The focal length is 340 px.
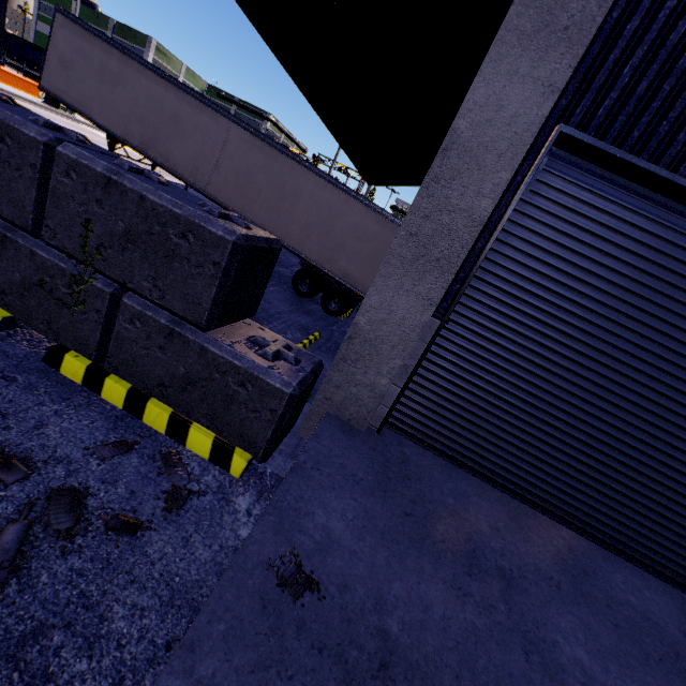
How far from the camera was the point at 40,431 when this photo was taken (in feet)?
8.57

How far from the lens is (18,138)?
3133 mm

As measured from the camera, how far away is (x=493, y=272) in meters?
3.61

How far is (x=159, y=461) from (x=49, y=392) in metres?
1.16

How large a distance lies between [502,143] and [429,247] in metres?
1.05

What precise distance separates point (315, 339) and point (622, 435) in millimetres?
6995

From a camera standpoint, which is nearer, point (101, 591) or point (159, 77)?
point (101, 591)

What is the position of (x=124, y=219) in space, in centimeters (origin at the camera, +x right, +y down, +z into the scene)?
(-196, -111, 309)

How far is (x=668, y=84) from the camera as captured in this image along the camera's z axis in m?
2.83

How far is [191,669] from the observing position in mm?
1512

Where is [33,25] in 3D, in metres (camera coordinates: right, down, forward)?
(-57.11, -58.69, 63.34)

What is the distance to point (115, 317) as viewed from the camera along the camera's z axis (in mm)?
3436

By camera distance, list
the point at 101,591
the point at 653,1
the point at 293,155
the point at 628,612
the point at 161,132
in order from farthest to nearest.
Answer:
the point at 161,132 → the point at 293,155 → the point at 628,612 → the point at 653,1 → the point at 101,591

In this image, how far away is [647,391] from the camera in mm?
3555

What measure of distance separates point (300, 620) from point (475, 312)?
3117 mm

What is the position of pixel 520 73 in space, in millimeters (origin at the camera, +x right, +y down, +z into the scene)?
(1485, -2257, 2871)

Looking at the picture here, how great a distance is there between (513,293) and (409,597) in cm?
292

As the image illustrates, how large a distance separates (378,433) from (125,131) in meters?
14.8

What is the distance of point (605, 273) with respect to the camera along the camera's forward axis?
339 cm

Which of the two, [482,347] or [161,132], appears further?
[161,132]

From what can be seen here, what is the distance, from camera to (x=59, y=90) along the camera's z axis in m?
12.7

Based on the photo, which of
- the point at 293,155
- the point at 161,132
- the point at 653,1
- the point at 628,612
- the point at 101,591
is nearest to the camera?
the point at 101,591

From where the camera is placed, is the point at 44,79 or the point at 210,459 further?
the point at 44,79
